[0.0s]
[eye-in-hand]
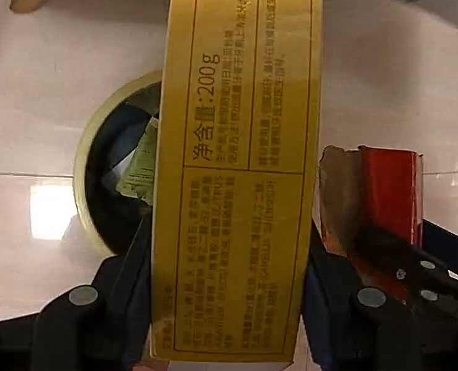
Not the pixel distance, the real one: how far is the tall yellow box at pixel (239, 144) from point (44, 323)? About 6.2 centimeters
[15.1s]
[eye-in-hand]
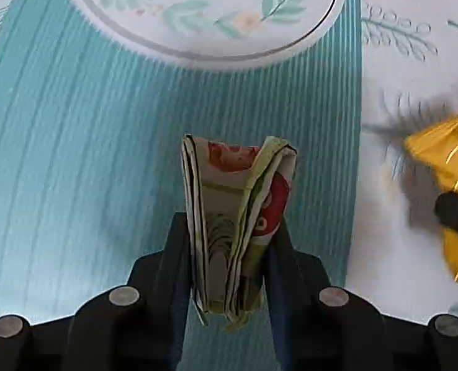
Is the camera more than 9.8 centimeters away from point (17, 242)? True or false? True
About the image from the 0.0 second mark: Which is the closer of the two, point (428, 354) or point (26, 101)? Point (428, 354)
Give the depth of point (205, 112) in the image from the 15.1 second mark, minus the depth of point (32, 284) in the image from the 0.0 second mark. -36.2 centimeters
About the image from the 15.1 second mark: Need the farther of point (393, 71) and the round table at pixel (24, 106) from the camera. Point (393, 71)
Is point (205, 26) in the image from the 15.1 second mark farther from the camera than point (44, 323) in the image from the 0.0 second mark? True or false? True
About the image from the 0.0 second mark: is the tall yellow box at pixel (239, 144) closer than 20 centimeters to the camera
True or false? True
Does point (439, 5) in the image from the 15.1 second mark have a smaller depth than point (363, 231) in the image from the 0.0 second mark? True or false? False
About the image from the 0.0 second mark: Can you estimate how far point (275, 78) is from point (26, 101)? About 57.9 centimeters
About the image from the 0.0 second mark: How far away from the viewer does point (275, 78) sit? About 9.3 centimeters
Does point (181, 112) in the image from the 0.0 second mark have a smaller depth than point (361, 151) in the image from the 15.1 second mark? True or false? True
